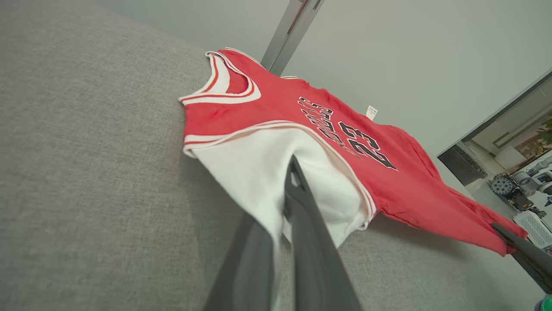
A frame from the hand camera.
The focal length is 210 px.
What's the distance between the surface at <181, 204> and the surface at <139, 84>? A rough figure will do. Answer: roughly 120 mm
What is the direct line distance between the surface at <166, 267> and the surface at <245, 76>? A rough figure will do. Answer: roughly 224 mm
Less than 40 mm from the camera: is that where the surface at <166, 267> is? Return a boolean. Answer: false
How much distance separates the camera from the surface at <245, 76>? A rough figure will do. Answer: roughly 268 mm
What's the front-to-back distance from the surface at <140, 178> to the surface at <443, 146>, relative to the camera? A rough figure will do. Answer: roughly 910 mm
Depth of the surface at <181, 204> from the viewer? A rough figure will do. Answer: roughly 130 mm
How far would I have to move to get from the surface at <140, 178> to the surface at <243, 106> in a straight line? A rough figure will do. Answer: roughly 118 mm
